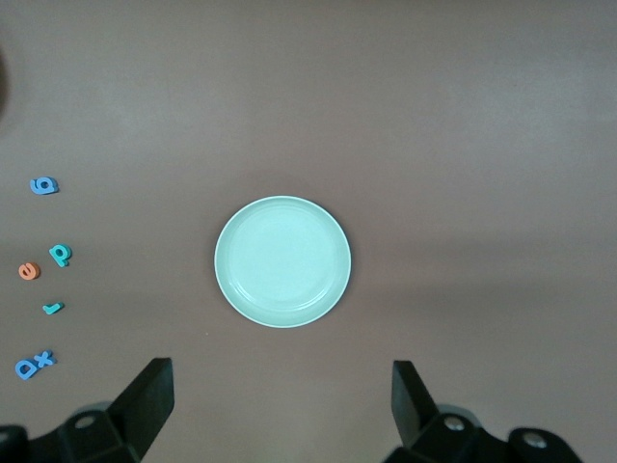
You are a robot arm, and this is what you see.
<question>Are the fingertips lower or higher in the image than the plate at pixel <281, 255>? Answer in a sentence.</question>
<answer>The fingertips are lower in the image.</answer>
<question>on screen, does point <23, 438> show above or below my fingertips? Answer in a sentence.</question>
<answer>Point <23, 438> appears below the fingertips in the shot.</answer>
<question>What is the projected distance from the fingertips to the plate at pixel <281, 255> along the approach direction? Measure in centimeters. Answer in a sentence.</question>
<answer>The fingertips would come level with the plate at pixel <281, 255> after a forward move of 39.8cm.</answer>
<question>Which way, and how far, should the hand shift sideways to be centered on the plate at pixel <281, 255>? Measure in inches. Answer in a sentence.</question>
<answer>For the fingers to line up with the plate at pixel <281, 255>, the hand should shift 1.1in left.</answer>
